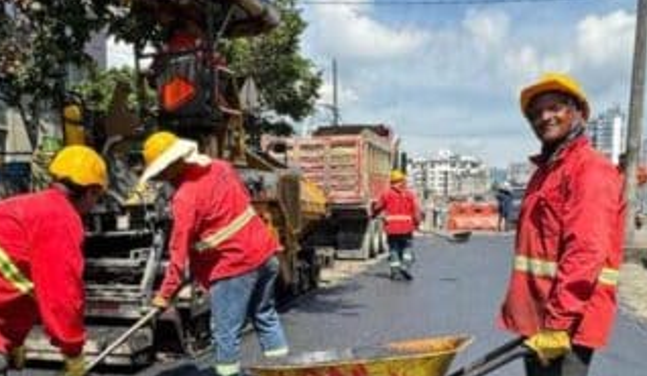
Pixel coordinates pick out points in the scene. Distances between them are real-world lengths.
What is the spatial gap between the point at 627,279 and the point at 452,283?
8.62 feet

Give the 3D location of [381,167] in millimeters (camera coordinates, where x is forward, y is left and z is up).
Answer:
(18796, -1315, 456)

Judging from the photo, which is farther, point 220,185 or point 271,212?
point 271,212

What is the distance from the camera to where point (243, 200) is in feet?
16.3

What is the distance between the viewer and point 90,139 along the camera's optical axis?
25.7ft

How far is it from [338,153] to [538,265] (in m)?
13.5

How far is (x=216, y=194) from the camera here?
480 centimetres

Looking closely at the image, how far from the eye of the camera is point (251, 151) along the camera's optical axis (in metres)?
9.09

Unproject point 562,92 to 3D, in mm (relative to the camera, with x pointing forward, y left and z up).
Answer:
(3154, -904, 360)

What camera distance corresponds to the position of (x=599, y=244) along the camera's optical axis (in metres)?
2.96

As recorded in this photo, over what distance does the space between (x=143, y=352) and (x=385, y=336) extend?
8.69ft

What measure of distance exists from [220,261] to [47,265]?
194 centimetres

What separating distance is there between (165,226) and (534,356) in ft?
12.7

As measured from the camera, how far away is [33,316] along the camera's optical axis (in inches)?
123

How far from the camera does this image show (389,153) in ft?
66.0

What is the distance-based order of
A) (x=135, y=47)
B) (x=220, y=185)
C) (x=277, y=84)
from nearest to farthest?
(x=220, y=185), (x=135, y=47), (x=277, y=84)

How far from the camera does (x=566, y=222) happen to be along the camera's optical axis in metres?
3.05

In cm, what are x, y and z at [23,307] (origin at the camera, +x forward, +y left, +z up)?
(304, 119, -48)

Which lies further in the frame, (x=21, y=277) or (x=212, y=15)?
(x=212, y=15)

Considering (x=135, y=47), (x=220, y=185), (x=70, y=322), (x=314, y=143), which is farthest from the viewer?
(x=314, y=143)

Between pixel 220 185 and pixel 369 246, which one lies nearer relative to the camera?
pixel 220 185

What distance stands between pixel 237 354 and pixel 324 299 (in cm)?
533

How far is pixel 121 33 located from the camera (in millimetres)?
9904
